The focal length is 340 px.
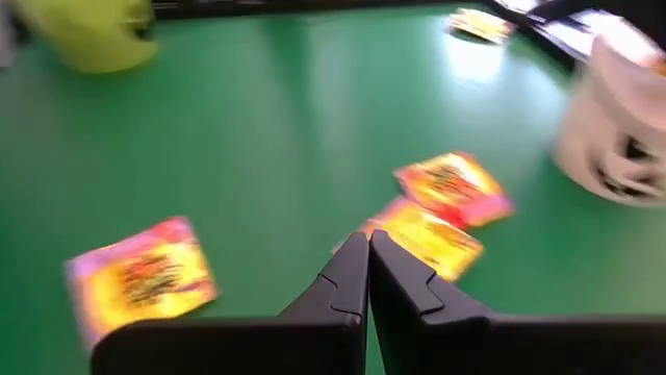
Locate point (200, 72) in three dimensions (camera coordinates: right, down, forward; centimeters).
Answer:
(-17.5, -14.7, 42.2)

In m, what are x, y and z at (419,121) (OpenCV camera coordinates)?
(0.088, -0.074, 0.371)

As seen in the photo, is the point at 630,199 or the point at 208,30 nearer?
the point at 630,199

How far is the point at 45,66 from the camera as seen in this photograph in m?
0.42

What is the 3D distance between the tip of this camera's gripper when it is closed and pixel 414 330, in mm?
49

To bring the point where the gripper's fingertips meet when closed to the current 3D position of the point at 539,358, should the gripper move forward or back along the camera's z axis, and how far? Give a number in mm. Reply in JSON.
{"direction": "back", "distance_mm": 74}

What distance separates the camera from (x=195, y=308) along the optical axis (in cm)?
22.5

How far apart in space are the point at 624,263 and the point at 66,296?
412 mm

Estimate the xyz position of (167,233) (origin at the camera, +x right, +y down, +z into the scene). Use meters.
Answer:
(-0.133, 0.034, 0.259)

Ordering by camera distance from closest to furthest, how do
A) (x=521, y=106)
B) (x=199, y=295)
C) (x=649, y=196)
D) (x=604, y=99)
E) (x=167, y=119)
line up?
(x=199, y=295)
(x=604, y=99)
(x=649, y=196)
(x=167, y=119)
(x=521, y=106)

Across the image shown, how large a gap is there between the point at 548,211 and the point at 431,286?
10.97 inches

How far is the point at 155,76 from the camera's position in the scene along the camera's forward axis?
41.3cm

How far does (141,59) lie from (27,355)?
0.36 metres

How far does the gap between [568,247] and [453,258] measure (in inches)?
4.09

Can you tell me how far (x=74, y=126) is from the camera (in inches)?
13.62

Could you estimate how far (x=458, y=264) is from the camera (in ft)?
0.81

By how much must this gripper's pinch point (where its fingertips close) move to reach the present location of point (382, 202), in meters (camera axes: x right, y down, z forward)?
(0.026, -0.007, 0.184)

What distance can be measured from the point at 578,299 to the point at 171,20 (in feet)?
2.03

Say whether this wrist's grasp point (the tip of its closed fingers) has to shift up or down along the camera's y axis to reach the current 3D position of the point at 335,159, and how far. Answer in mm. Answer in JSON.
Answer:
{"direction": "up", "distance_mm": 47}

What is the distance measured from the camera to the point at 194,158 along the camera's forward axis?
32.1cm

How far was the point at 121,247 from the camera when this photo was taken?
24.7 centimetres

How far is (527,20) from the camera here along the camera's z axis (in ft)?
1.71

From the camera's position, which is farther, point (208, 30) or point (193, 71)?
point (208, 30)

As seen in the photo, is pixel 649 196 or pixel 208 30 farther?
pixel 208 30

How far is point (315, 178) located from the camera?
30.9 centimetres

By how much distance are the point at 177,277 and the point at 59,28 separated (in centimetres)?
33.3

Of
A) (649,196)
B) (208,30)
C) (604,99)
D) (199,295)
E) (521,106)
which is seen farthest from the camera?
(208,30)
